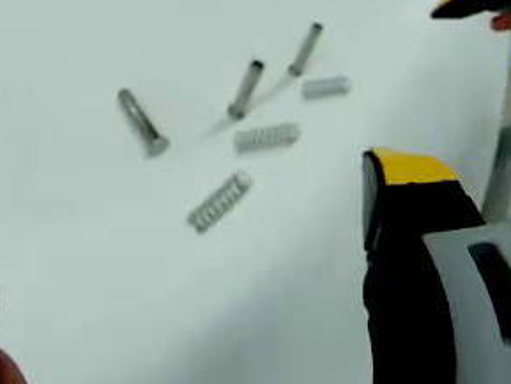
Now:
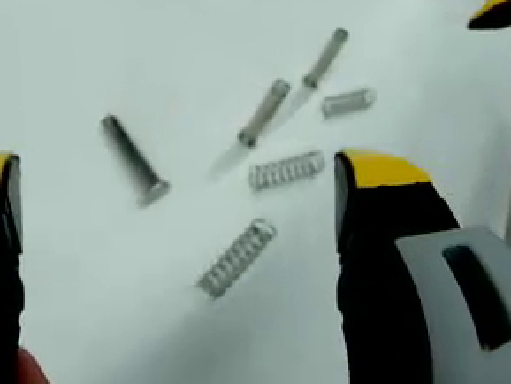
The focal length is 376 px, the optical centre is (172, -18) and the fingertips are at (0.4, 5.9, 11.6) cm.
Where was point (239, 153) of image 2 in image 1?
[228, 122]
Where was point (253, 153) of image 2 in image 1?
[240, 122]
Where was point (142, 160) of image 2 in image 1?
[148, 122]
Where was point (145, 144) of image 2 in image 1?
[151, 110]
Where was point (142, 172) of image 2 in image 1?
[147, 131]
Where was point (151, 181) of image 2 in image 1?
[153, 137]
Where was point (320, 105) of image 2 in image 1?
[301, 88]
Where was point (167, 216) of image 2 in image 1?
[165, 167]
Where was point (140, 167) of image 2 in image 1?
[146, 127]
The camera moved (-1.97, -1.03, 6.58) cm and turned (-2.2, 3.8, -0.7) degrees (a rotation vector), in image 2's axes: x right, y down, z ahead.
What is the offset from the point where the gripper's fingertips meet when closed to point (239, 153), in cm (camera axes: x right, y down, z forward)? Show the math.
In image 1: (228, 122)
Lens distortion: too large to triangulate
Depth: about 22.5 cm
Right of the camera: about 4.4 cm
Down from the camera: about 11.2 cm
From the fingertips = (right, down, depth) - fingertips = (4.4, 11.2, 22.5) - (0.4, 5.9, 11.6) = (4.0, 5.3, 10.9) cm
Between the fingers? no
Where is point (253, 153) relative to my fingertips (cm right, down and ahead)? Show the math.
In image 1: (240, 122)
Lens distortion: too large to triangulate
Depth: about 22.7 cm
Right of the camera: about 5.4 cm
Down from the camera: about 11.3 cm
From the fingertips = (right, down, depth) - fingertips = (5.4, 11.3, 22.7) - (0.4, 5.9, 11.6) = (5.0, 5.4, 11.1) cm
Between the fingers? no
